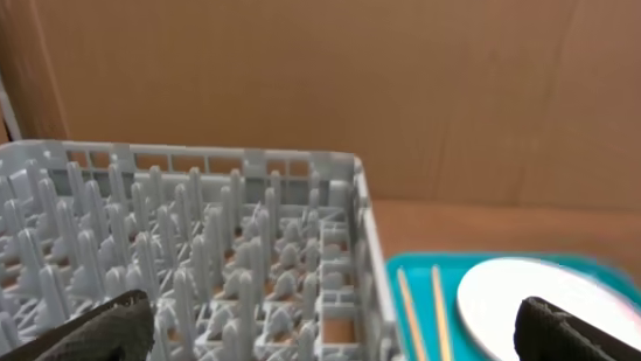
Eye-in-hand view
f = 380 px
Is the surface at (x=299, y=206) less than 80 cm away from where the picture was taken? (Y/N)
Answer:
Y
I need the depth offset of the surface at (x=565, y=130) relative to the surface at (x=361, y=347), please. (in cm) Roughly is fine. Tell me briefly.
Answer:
About 26 cm further away.
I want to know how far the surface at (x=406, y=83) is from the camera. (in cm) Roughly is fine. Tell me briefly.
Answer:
Depth: 57 cm.
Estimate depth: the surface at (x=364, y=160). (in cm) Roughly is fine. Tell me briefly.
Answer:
The camera is 63 cm from the surface at (x=364, y=160).
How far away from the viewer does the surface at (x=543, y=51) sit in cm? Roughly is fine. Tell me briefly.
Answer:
54 cm from the camera.
